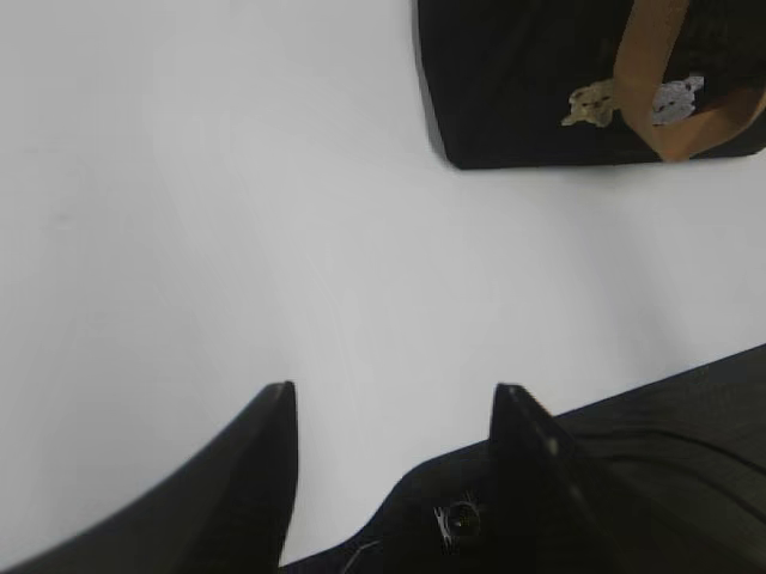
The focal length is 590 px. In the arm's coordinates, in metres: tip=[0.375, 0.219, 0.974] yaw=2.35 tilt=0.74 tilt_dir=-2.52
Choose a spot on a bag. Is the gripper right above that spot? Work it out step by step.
Bag: pixel (528, 85)
Spot straight below the gripper: (333, 470)
Gap right in the picture ≈ 0.084 m
Gap up in the picture ≈ 0.183 m
Picture right, in the arm's axes = (cos(yaw), sin(yaw)) = (cos(2.35), sin(2.35)) = (-0.703, 0.711)
Picture up, in the arm's axes = (-sin(yaw), cos(yaw)) = (-0.711, -0.703)
Move = gap right × picture right + gap up × picture up = 0.084 × (-0.703, 0.711) + 0.183 × (-0.711, -0.703) = (-0.189, -0.069) m
New position = tip + move = (0.375, 0.219) + (-0.189, -0.069) = (0.186, 0.150) m
Distance to move = √((-0.189)² + (-0.069)²) = 0.201 m
Lined up (within 0.02 m)? 0.201 ≥ 0.02, so no
